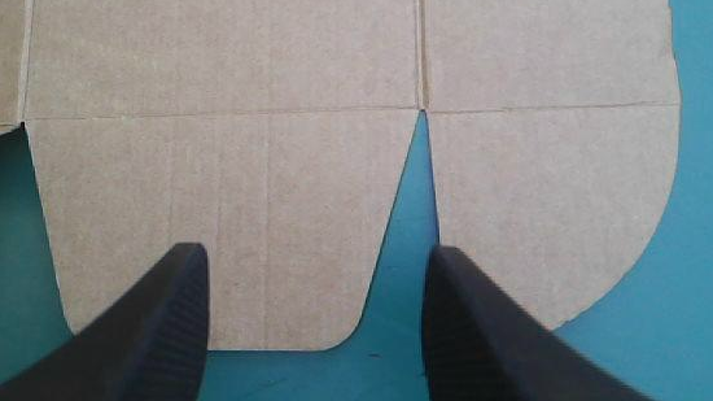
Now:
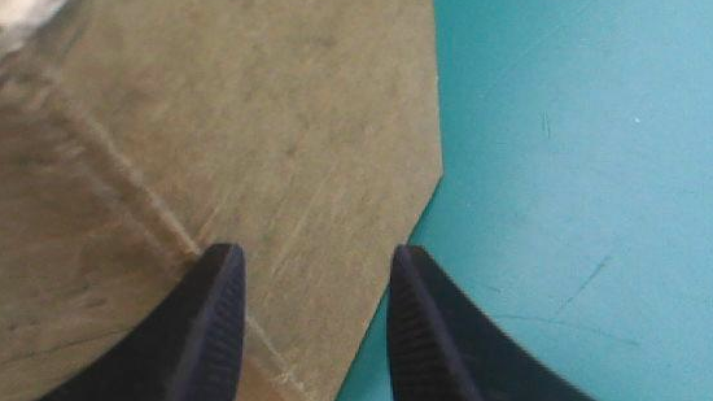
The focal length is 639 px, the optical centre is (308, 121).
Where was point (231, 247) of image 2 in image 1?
on the gripper
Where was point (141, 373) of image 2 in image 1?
on the gripper
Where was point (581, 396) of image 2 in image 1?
on the gripper
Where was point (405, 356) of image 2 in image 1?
on the gripper
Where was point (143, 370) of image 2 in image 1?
on the gripper
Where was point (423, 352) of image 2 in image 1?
on the gripper
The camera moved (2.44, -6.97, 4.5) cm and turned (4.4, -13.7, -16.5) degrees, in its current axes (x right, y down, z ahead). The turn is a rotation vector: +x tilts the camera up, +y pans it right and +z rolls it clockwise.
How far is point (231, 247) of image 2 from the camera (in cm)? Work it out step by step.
Match in image 1: it moves with the camera, so can't triangulate
Depth ≈ 11.6 cm
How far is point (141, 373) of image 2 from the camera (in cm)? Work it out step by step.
Match in image 1: it moves with the camera, so can't triangulate
Depth ≈ 7.6 cm
